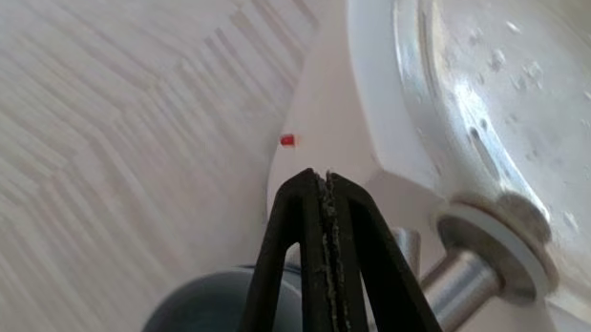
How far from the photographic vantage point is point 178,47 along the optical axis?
43.8 centimetres

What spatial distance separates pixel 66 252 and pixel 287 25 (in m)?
0.22

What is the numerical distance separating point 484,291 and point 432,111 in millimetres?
49

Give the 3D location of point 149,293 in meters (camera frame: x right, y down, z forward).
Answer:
(-0.094, 0.081, 0.385)

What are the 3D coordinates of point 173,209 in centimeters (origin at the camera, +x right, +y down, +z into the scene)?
(-8.2, 2.9, 40.3)

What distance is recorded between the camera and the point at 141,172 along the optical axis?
0.41 m

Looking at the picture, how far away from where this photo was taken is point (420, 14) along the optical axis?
6.99 inches

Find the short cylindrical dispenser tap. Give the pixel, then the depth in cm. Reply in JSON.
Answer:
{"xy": [464, 287], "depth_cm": 15.7}

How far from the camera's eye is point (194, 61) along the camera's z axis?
0.44 m

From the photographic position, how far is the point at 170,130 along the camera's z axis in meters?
0.42

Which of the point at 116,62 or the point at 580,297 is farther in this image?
the point at 116,62

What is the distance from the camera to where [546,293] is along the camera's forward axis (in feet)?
0.53

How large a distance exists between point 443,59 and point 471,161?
3.1cm

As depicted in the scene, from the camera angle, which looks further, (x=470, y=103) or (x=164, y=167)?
(x=164, y=167)

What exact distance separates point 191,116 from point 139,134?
3.7 cm

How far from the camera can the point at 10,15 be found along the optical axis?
436 millimetres

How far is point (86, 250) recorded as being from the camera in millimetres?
390
